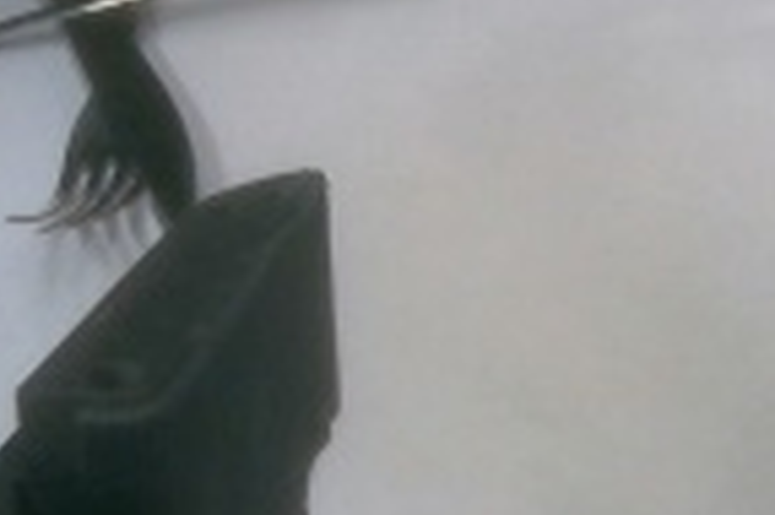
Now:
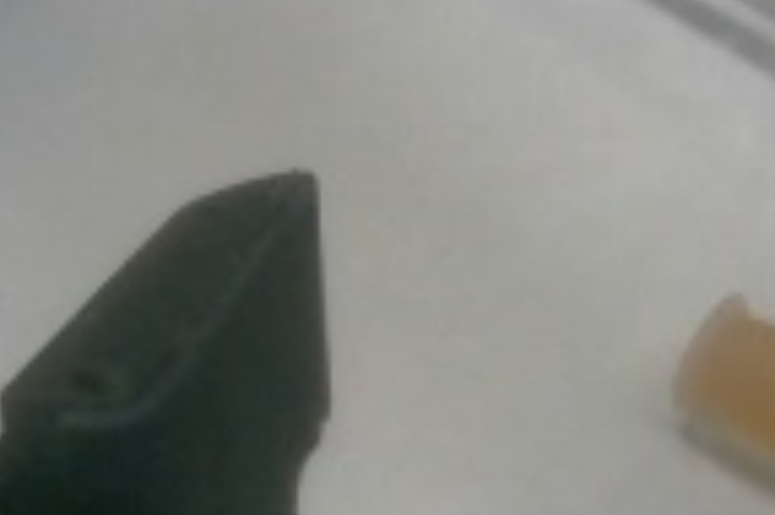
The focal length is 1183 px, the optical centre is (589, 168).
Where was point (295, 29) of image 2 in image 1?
[575, 89]
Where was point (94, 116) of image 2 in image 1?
[375, 166]
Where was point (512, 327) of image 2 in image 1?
out of view
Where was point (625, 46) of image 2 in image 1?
out of view
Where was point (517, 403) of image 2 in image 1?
out of view
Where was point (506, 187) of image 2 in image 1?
out of view
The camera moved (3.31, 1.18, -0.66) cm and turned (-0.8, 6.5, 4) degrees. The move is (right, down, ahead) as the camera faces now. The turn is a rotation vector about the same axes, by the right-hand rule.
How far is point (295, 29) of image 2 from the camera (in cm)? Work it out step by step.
Match in image 1: (575, 89)
Lens distortion: small
Without the rotation = (575, 89) rotated by (0.8, -6.5, -4) degrees = (434, 78)
Parallax in x = 434 - 295 = 139 px
Pixels from centre = 434 - 589 = -155 px
Depth = (focal length * move right - pixels from centre * move ahead) / parallax = (1183 * 3.31 - (-155) * (-0.66)) / 139 = (3915.73 - 102.3) / 139 = 3813.43 / 139 = 27.4 cm
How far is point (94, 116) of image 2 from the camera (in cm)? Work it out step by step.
Match in image 1: (375, 166)
Lens distortion: small
Without the rotation = (375, 166) rotated by (0.8, -6.5, -4) degrees = (233, 169)
Parallax in x = 233 - 94 = 139 px
Pixels from centre = 233 - 589 = -356 px
Depth = (focal length * move right - pixels from centre * move ahead) / parallax = (1183 * 3.31 - (-356) * (-0.66)) / 139 = (3915.73 - 234.96) / 139 = 3680.77 / 139 = 26.5 cm
